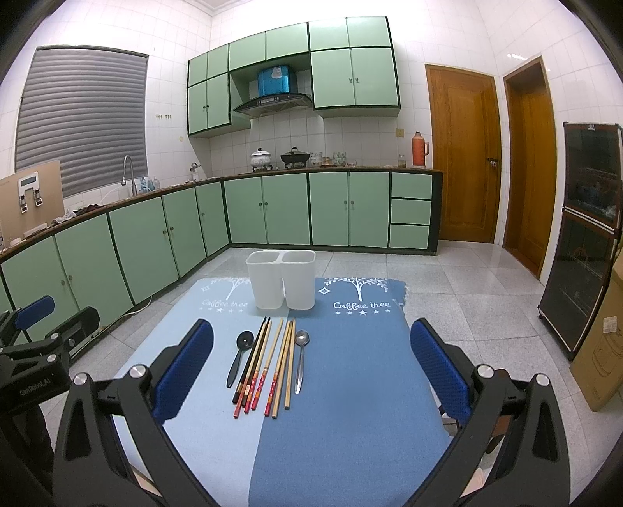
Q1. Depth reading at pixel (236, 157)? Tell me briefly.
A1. The camera sees pixel (236, 157) at a depth of 8.8 ft.

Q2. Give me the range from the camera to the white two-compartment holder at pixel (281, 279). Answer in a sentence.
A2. Along the camera's viewing axis, the white two-compartment holder at pixel (281, 279) is 1.7 ft out.

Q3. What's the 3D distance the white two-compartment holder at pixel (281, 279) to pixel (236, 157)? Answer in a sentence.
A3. The real-world distance between the white two-compartment holder at pixel (281, 279) and pixel (236, 157) is approximately 8.7 ft.

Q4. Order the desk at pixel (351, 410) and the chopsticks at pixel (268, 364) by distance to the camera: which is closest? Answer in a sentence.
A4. Of the desk at pixel (351, 410) and the chopsticks at pixel (268, 364), the camera is closer to the desk.

